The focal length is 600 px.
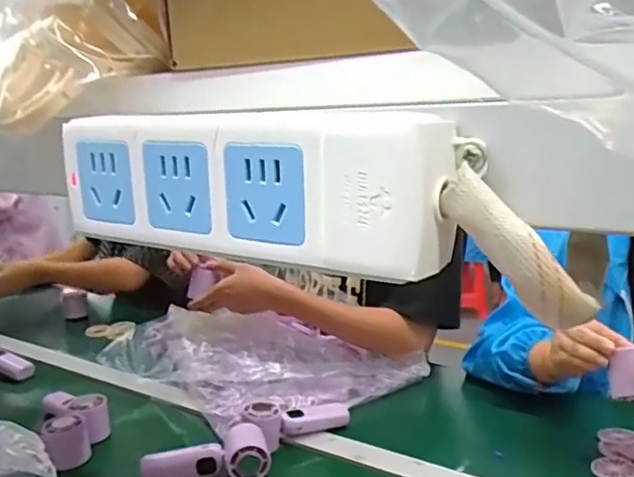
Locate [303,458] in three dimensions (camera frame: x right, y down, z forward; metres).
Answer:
(-0.018, 0.304, 0.819)

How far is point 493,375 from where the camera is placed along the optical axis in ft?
2.998

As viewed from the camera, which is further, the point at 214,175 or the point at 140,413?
the point at 140,413

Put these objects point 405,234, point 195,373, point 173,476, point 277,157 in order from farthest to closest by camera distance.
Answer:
point 195,373 → point 173,476 → point 277,157 → point 405,234

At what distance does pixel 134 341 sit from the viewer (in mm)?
1038

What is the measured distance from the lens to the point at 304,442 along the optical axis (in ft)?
2.657

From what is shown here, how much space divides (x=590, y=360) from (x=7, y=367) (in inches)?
35.87

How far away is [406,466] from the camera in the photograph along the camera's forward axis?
748 millimetres

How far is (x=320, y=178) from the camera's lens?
0.636 feet

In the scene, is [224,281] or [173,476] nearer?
[173,476]

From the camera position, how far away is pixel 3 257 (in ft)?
5.777

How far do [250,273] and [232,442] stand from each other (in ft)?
1.091

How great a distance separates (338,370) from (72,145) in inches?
30.89

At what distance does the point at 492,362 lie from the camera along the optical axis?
90.6cm

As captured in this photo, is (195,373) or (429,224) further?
(195,373)

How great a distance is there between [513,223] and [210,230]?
109 millimetres

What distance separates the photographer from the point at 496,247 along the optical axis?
17.9 centimetres

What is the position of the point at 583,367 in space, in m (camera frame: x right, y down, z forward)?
(0.319, 0.154, 0.709)

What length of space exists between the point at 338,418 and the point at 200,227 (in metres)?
0.664

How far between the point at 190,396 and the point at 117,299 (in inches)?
25.76

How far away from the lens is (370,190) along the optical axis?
184 millimetres

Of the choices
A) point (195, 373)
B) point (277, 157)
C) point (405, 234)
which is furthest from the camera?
point (195, 373)

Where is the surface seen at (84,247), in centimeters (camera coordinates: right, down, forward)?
(-61.3, 2.5, 157.9)
